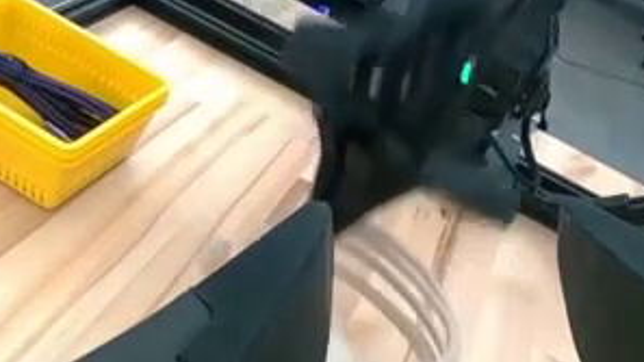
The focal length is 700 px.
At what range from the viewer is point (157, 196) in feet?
1.771

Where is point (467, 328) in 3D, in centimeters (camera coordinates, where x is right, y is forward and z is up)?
(11.3, 54.5, -11.3)

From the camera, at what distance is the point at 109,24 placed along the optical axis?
0.684 m

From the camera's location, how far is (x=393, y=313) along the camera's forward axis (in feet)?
1.723

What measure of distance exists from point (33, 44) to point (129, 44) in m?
0.131

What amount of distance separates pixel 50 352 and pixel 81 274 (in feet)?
0.196

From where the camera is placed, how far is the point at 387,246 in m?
0.576

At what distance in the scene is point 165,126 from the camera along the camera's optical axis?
60.4 cm

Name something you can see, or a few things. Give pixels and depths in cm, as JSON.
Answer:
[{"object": "yellow bin", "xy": [14, 94], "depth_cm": 49.2}]

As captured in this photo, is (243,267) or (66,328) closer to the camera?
(243,267)

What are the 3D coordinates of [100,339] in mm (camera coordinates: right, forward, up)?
(-130, 439, -93)

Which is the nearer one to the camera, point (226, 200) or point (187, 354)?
point (187, 354)

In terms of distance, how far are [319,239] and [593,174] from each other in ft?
2.539

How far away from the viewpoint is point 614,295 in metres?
0.084

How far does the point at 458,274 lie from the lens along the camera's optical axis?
0.590 meters

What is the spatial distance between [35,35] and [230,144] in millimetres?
175

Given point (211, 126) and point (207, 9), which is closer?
point (211, 126)

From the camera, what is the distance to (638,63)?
3.666 metres
